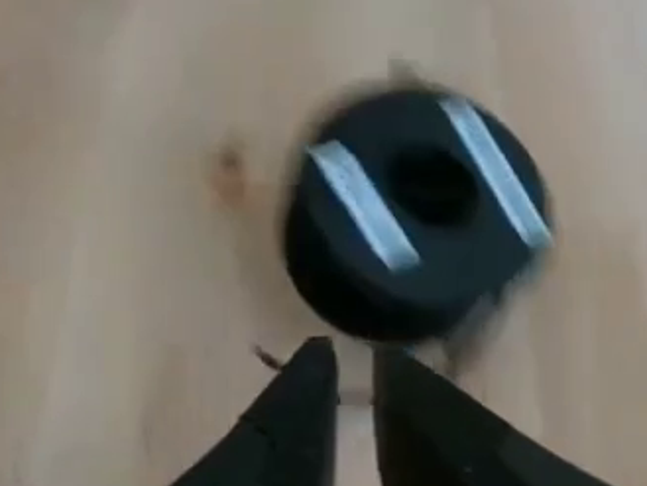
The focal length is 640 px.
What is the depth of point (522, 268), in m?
0.156
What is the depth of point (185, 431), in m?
0.158
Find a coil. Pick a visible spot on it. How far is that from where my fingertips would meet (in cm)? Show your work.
Where the fingertips would meet: at (358, 367), depth ≈ 10.9 cm
Coil: at (417, 213), depth ≈ 16.2 cm
Forward = object depth - fingertip depth = 16.2 - 10.9 = 5.3 cm
Right of the fingertips ≈ 2.0 cm
Down from the fingertips ≈ -3.0 cm
Straight-line distance = √(forward² + right² + down²) = √(5.3² + 2.0² + (-3.0)²) = 6.4 cm
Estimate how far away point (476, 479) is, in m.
0.063
